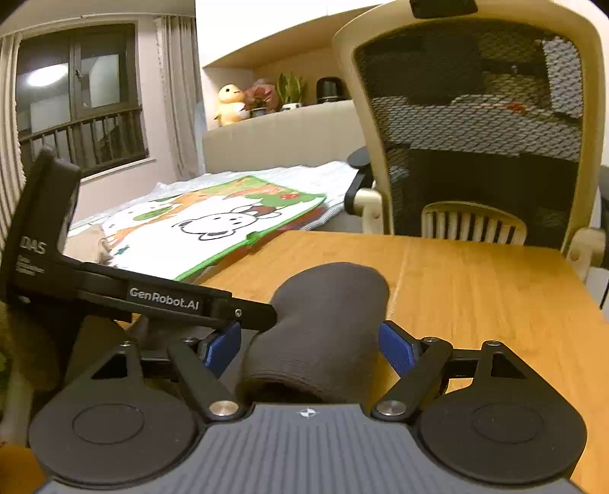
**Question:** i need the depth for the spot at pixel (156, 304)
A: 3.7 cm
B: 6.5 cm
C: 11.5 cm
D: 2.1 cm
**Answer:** C

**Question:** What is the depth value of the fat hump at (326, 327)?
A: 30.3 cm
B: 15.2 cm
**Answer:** B

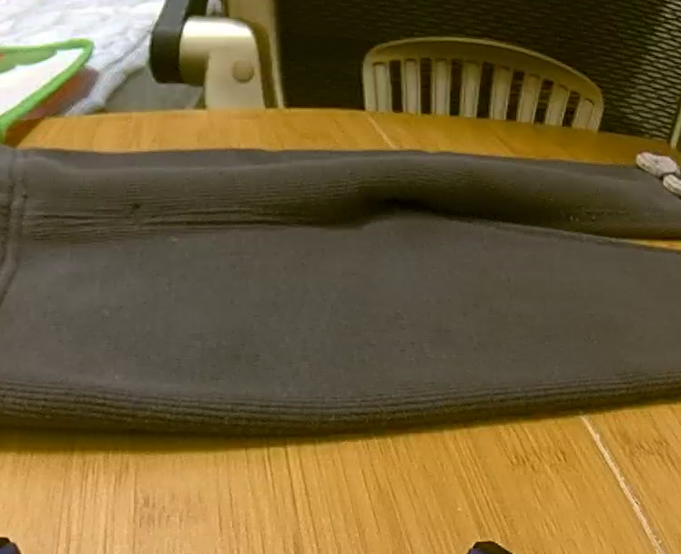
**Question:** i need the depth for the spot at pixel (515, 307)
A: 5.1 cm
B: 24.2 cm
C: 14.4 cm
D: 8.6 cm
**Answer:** B

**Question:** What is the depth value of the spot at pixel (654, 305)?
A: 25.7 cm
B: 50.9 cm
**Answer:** A

